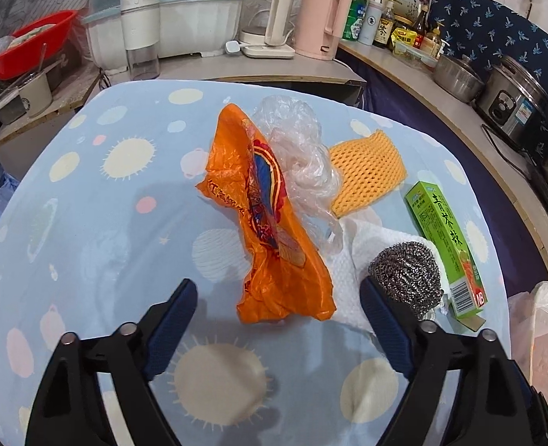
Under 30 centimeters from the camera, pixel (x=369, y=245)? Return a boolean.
true
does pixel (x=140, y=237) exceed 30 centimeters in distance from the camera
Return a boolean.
false
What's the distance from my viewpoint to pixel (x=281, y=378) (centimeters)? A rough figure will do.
13 centimeters
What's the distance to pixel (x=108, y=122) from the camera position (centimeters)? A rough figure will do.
24 centimeters
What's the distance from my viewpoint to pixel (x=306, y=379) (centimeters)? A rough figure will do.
14 centimeters
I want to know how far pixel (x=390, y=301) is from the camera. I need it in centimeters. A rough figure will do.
9 centimeters
